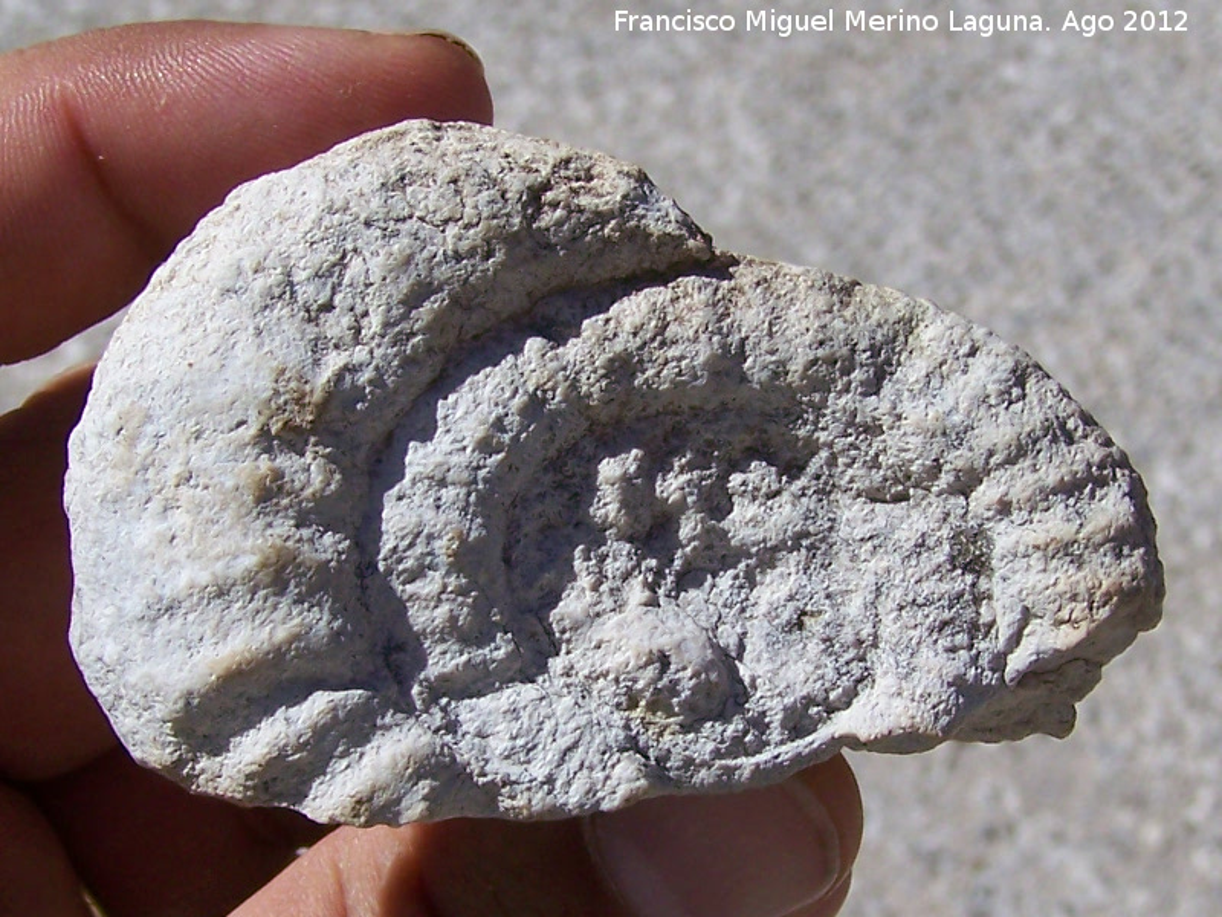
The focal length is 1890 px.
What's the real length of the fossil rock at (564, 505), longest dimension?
7.0 cm
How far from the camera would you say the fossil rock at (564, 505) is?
12.4 cm
